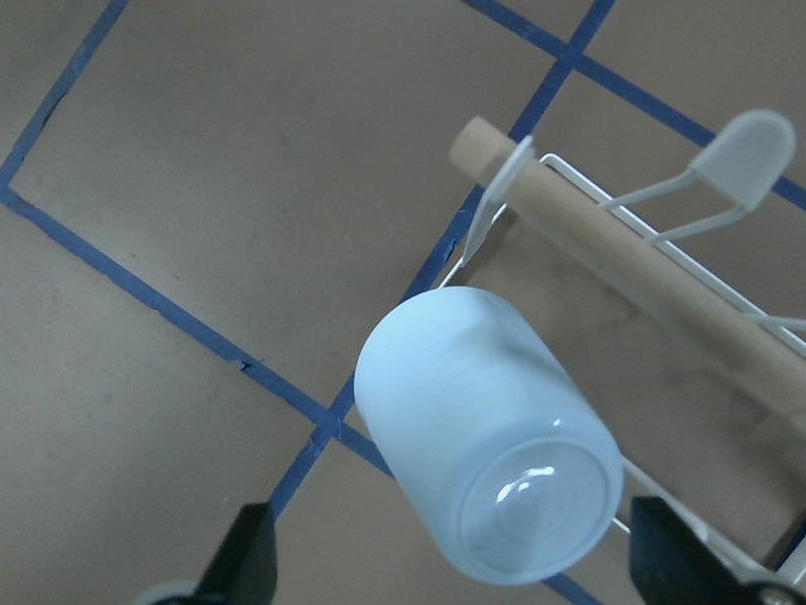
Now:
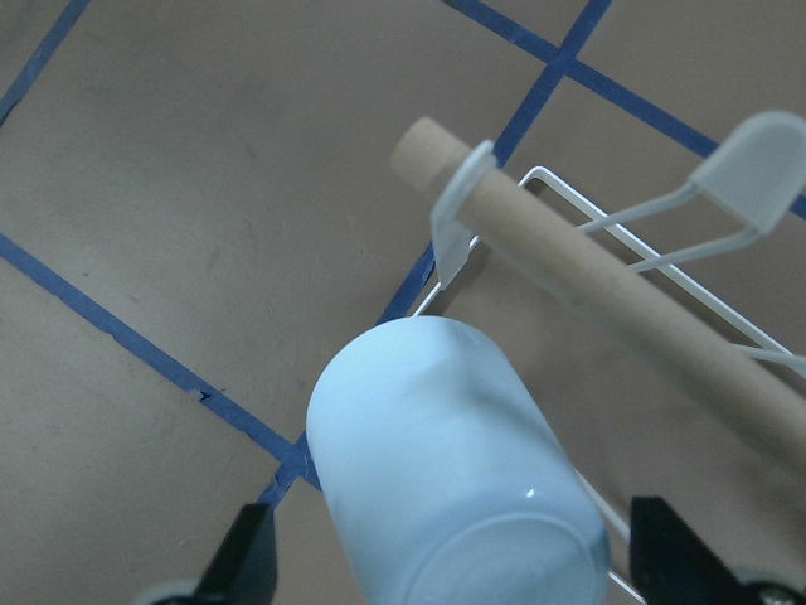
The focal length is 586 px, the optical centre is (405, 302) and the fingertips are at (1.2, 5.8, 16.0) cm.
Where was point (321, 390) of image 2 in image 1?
[370, 350]
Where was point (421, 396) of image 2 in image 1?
[463, 350]
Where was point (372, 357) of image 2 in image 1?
[414, 320]
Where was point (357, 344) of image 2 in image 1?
[398, 311]
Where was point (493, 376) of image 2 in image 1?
[520, 334]
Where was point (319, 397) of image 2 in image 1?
[368, 357]
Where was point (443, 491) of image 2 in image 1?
[485, 424]
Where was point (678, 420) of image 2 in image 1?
[674, 381]
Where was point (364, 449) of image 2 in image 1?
[415, 396]
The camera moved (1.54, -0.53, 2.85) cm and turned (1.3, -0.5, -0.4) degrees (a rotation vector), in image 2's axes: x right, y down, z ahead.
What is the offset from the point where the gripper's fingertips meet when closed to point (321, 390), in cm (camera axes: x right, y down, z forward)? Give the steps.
Match in image 1: (370, 350)
Lens distortion: small
Without the rotation = (370, 350) rotated by (-1.3, 0.5, 0.4) degrees = (375, 363)
Parallax in x = 375 - 321 = 54 px
Pixels from centre = 375 - 405 = -30 px
Depth = (focal length · move right - pixels from centre · move ahead) / parallax = (586 · 1.54 - (-30) · 2.85) / 54 = (902.44 - (-85.5)) / 54 = 987.94 / 54 = 18.3 cm
Right of the camera = (x - centre x) · depth / focal length = (321 - 405) · 18.3 / 586 = -2.6 cm
Down from the camera = (y - centre y) · depth / focal length = (390 - 302) · 18.3 / 586 = 2.7 cm
Offset = (right, down, depth) - fingertips = (-2.6, 2.7, 18.3) - (1.2, 5.8, 16.0) = (-3.8, -3.1, 2.3) cm
Between the fingers? no
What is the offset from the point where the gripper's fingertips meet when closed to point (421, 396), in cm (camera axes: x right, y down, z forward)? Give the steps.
Match in image 1: (463, 350)
Lens distortion: small
Without the rotation = (463, 350) rotated by (-1.3, 0.5, 0.4) degrees = (468, 364)
Parallax in x = 468 - 421 = 47 px
Pixels from centre = 468 - 405 = 63 px
Depth = (focal length · move right - pixels from centre · move ahead) / parallax = (586 · 1.54 - 63 · 2.85) / 47 = (902.44 - 179.55) / 47 = 722.89 / 47 = 15.4 cm
Right of the camera = (x - centre x) · depth / focal length = (421 - 405) · 15.4 / 586 = 0.4 cm
Down from the camera = (y - centre y) · depth / focal length = (396 - 302) · 15.4 / 586 = 2.5 cm
Offset = (right, down, depth) - fingertips = (0.4, 2.5, 15.4) - (1.2, 5.8, 16.0) = (-0.8, -3.3, -0.6) cm
Between the fingers? no
